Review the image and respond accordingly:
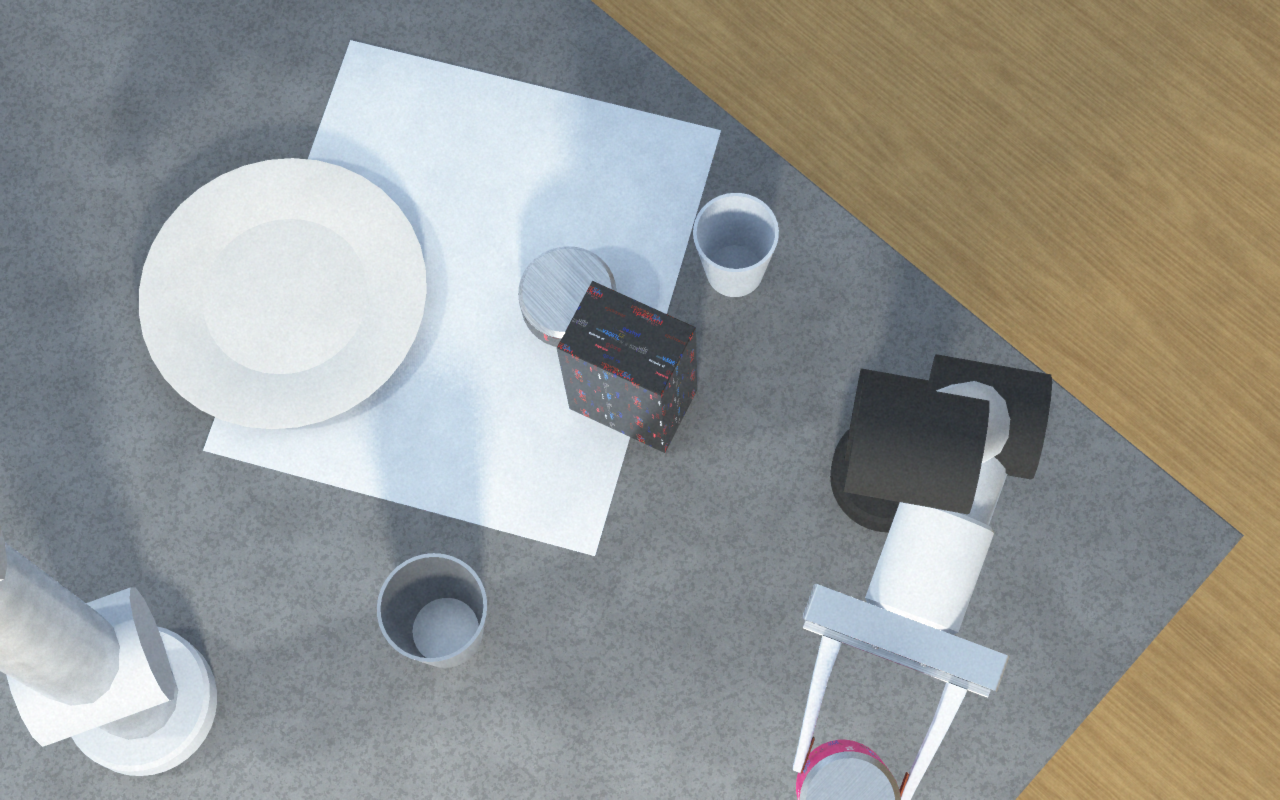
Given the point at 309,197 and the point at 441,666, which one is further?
the point at 309,197

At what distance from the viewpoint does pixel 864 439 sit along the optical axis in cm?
129.3

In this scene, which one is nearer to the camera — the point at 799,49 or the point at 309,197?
the point at 309,197

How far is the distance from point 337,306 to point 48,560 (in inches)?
12.93

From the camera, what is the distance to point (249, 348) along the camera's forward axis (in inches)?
72.27

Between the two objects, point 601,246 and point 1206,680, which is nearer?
point 601,246

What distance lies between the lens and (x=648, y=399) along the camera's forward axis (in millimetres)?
1671

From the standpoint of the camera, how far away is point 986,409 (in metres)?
1.302

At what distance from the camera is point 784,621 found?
68.94 inches

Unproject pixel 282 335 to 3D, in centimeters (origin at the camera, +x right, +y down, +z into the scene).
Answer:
(-31.3, -5.7, 183.8)

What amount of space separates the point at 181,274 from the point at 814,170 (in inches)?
48.83

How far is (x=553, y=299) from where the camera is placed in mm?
1807

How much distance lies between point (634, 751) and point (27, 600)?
567 mm

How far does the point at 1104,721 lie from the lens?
2647 mm

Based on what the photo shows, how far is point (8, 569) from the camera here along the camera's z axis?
4.269 feet

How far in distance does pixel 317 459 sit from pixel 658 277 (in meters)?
0.337

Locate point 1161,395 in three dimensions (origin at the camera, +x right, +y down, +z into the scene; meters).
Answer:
(0.690, -0.006, 2.776)
